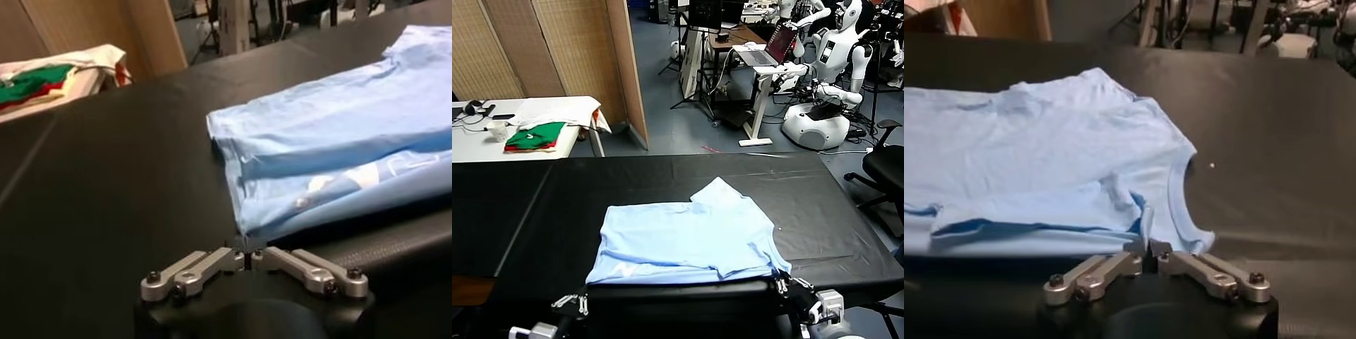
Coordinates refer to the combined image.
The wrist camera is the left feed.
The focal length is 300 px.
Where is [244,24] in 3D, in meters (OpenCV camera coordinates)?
(0.147, -1.147, 2.388)

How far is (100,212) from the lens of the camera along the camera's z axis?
34.5 cm

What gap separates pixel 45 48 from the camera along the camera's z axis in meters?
1.563

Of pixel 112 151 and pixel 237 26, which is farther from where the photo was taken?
pixel 237 26

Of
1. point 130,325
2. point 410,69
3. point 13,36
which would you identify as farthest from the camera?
point 13,36

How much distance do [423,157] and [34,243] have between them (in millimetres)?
405

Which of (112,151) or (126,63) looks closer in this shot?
(112,151)

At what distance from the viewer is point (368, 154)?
29.5 cm

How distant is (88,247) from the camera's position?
0.305 meters

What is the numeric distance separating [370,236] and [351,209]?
0.078 ft

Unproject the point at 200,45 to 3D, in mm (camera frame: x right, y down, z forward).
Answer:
(-317, -1524, 3731)

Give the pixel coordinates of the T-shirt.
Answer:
[380,120]

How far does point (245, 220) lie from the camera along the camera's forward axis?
265 mm

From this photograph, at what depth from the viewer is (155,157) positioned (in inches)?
16.15

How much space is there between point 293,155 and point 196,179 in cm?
11.4

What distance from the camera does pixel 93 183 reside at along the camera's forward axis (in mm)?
395

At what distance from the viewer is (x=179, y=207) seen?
12.64 inches

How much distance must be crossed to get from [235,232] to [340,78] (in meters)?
0.299
